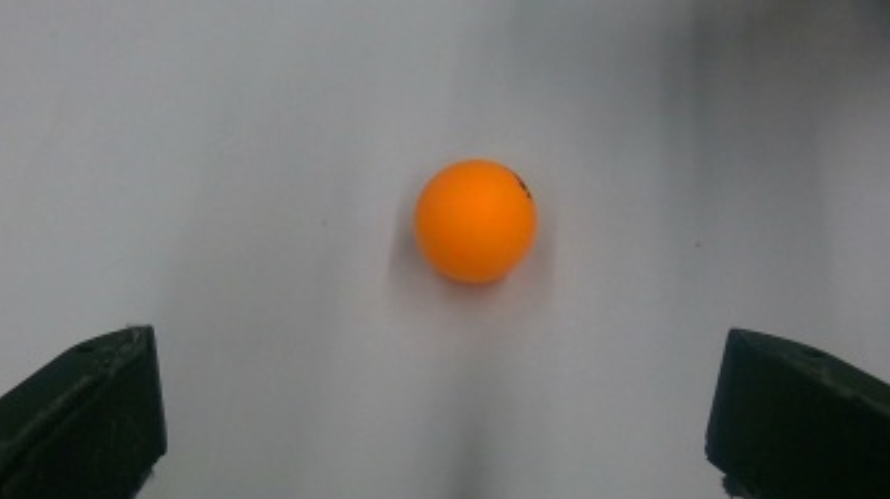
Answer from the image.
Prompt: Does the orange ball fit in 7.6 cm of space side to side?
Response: Yes

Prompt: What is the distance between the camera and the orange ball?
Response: The orange ball sits 17.2 cm from the camera.

